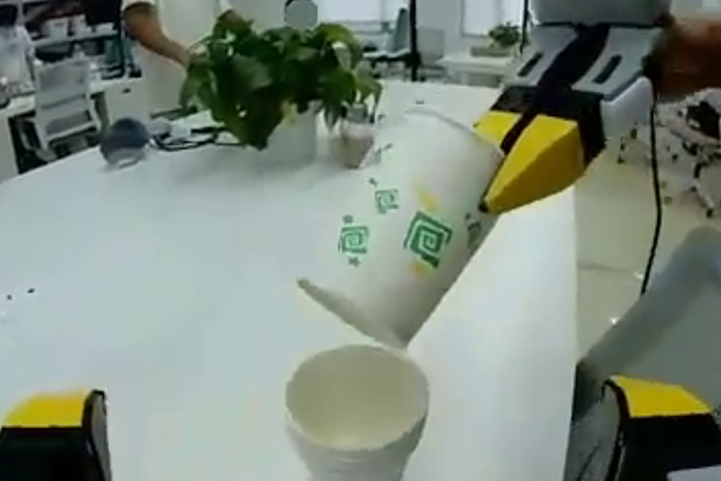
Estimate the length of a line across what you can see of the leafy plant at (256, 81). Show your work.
Actual size ≈ 38.5 cm
Endpoints: (186, 73), (378, 96)
Size in pixels = √((378 - 186)² + (96 - 73)²) = 193 px
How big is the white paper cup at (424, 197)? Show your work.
Actual size ≈ 8.8 cm
Endpoints: (355, 326), (463, 126)
Size in pixels = √((463 - 355)² + (326 - 126)²) = 227 px
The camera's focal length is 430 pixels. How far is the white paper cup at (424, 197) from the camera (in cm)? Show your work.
Distance = focal length · actual size / size in pixels = 430 · 8.8 / 227 = 16.7 cm
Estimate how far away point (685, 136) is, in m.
2.257
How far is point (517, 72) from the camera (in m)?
0.211
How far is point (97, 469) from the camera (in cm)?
6.6
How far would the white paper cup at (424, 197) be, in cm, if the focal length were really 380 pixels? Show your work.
Distance = focal length · actual size / size in pixels = 380 · 8.8 / 227 = 14.7 cm
